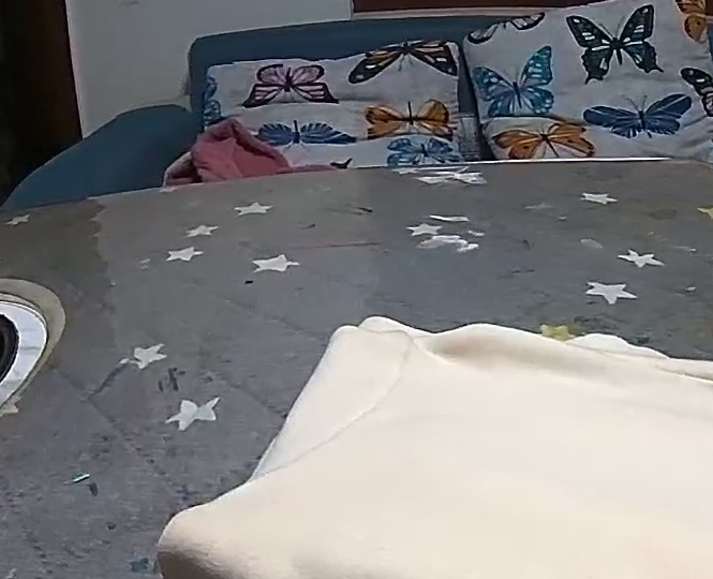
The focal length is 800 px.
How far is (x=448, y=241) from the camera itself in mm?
474

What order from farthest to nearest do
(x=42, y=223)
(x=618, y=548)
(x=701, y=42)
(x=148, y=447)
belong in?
(x=701, y=42)
(x=42, y=223)
(x=148, y=447)
(x=618, y=548)

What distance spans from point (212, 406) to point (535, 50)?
1.65 metres

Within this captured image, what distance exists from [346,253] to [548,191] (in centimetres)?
17.3

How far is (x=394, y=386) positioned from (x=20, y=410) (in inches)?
7.20

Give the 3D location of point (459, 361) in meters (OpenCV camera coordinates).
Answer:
(0.037, 0.026, 0.289)

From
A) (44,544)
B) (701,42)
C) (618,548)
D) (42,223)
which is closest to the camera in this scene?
(618,548)

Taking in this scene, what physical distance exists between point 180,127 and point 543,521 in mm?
1700

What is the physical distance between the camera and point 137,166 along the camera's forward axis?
1528 mm

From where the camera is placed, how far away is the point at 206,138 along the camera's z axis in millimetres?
1693

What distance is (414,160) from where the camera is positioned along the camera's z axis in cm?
169.1

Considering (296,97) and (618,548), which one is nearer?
(618,548)

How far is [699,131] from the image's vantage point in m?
1.76

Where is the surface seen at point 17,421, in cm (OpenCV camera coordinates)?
(-15.4, 5.3, 33.2)

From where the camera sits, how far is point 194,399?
32.9 cm

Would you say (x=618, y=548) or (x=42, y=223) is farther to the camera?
(x=42, y=223)

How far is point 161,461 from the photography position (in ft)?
0.95

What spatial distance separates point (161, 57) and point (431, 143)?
81.0cm

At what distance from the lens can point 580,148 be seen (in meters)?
1.75

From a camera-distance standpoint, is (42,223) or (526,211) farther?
(42,223)

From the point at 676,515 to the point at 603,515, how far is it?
0.02 metres

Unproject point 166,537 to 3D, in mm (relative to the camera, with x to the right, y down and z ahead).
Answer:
(-52, 64, 202)

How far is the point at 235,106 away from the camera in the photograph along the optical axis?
1.83m
